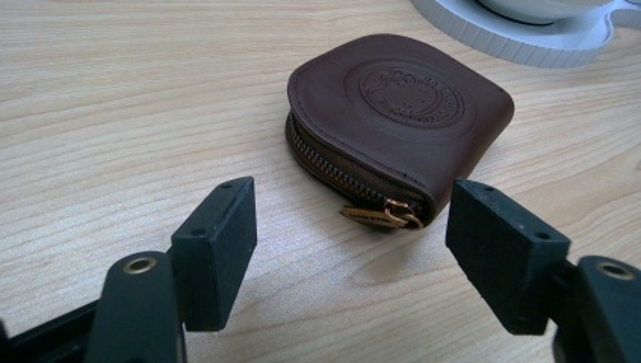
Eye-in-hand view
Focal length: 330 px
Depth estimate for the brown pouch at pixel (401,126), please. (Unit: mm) Roughly 133 mm.
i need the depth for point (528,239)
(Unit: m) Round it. Roughly 0.07 m.
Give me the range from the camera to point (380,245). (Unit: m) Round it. Roughly 0.14 m.
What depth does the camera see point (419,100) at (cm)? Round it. Roughly 15 cm.
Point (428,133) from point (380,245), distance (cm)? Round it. Roughly 5 cm.
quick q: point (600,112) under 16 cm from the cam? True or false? False.
